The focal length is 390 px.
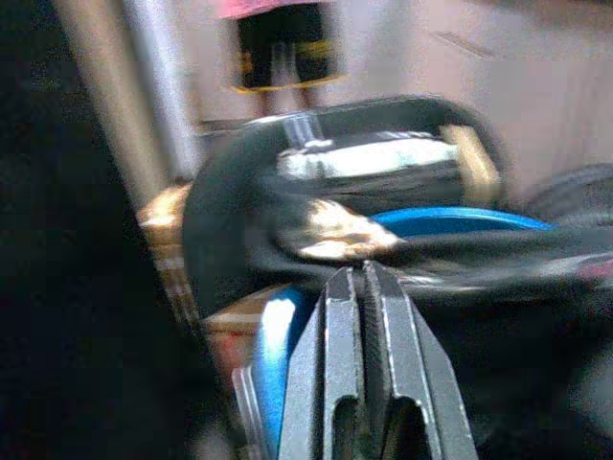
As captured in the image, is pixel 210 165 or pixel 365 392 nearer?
pixel 365 392

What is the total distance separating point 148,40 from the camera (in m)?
0.902

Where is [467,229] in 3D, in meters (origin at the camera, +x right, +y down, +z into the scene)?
(0.155, 0.001, 0.383)

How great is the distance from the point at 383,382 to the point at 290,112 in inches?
15.59

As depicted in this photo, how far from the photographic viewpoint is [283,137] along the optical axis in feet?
1.383

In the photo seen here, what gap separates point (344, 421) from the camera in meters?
0.070

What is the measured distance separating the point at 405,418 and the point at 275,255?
0.254m

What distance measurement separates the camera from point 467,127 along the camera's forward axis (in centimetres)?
45.2

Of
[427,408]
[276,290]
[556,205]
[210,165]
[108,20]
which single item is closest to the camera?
[427,408]

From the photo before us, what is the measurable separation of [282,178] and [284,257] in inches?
3.58

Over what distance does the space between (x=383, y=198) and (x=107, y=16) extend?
0.764 m

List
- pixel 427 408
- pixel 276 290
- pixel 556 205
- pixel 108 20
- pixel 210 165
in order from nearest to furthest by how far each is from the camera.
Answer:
pixel 427 408 → pixel 276 290 → pixel 210 165 → pixel 556 205 → pixel 108 20

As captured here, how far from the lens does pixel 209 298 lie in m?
0.423

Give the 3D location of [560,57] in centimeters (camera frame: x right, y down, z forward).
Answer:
(55.9, -37.9, 86.7)

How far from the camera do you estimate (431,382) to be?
2.72 inches

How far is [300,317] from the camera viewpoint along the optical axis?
11.26 inches

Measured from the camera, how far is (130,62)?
0.865 meters

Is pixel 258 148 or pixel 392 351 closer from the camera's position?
pixel 392 351

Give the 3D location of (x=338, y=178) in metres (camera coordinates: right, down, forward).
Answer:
(0.029, -0.049, 0.390)

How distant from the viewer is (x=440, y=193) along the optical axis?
0.400 meters

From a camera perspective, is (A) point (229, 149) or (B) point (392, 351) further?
(A) point (229, 149)

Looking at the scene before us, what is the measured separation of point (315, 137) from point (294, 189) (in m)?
0.090

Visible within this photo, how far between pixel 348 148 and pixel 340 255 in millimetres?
164
